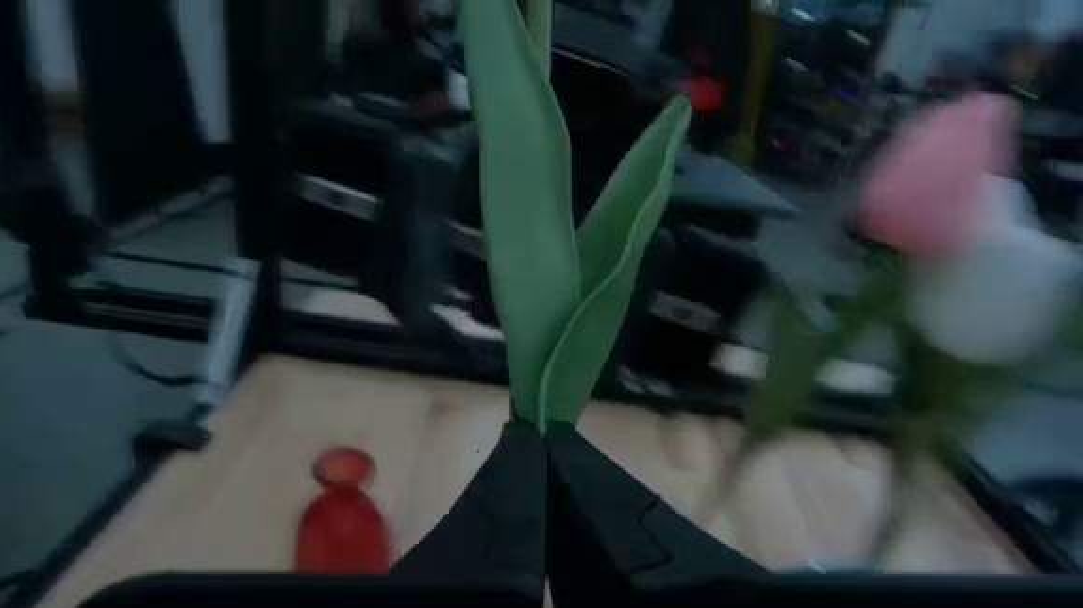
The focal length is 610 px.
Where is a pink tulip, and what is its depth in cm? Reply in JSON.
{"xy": [951, 148], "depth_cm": 17.9}
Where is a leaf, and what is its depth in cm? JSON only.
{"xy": [531, 238], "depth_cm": 11.8}
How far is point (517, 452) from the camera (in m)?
0.09
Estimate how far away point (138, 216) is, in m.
3.11
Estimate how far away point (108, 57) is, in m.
2.73
